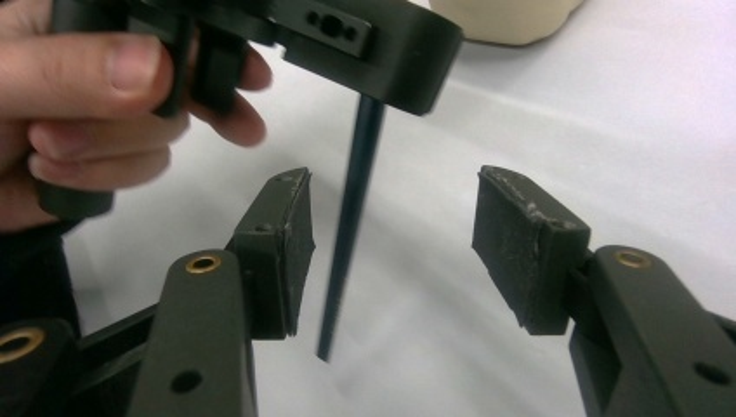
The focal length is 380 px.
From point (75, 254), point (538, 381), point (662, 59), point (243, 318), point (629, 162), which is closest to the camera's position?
point (243, 318)

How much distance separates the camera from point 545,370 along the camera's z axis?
0.412 ft

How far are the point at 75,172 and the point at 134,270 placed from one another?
0.385ft

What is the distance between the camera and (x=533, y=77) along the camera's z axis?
0.659 feet

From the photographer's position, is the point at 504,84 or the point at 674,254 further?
the point at 504,84

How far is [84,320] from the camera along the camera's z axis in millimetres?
236

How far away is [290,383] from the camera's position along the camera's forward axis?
16.0cm

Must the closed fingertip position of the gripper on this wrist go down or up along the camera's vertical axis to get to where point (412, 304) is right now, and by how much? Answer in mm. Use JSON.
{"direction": "down", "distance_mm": 34}

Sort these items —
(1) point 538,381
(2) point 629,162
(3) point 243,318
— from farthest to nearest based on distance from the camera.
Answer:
(2) point 629,162 > (1) point 538,381 > (3) point 243,318

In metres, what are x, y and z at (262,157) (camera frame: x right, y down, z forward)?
(-0.071, -0.035, 0.257)

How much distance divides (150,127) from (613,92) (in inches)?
8.14

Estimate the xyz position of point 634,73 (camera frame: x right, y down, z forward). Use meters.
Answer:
(0.126, -0.064, 0.177)

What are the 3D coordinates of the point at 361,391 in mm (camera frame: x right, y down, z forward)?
(-2, 71, 146)

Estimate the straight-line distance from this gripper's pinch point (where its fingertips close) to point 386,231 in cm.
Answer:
7.1

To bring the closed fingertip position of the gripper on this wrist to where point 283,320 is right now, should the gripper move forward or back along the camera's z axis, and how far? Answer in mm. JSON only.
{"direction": "back", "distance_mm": 31}

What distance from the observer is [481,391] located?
5.11 inches

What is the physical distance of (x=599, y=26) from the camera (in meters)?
0.203

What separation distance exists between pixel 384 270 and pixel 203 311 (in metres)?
0.117

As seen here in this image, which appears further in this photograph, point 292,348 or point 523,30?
point 523,30

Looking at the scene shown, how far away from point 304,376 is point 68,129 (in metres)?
0.130

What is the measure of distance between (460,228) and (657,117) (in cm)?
9.6

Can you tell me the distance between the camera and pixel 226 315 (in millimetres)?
60

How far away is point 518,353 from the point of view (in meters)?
0.132

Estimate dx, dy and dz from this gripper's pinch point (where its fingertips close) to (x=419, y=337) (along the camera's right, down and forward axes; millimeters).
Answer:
(12, 45, 36)

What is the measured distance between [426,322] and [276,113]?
19.7cm

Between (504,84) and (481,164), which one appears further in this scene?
(504,84)

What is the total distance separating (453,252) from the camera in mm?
163
